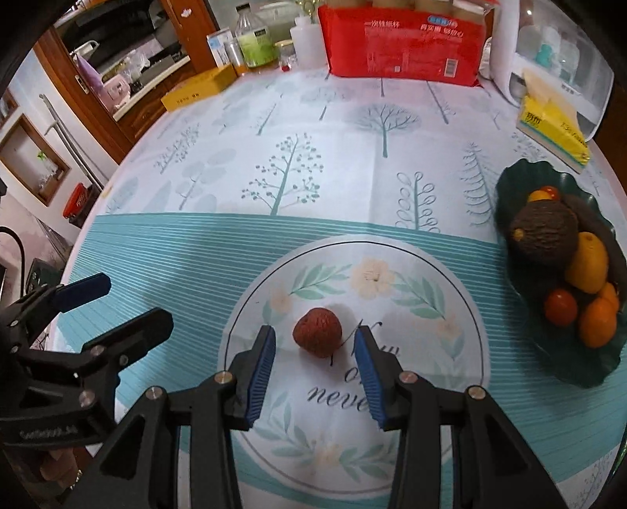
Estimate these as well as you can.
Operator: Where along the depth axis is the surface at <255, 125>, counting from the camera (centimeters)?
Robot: 28.9 cm
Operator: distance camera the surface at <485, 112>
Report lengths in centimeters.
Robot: 23.8 cm
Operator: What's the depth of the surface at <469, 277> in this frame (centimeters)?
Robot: 15.7 cm
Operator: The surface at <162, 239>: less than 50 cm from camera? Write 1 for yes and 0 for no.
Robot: 1
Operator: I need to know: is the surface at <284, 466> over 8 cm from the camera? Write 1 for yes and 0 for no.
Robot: 1
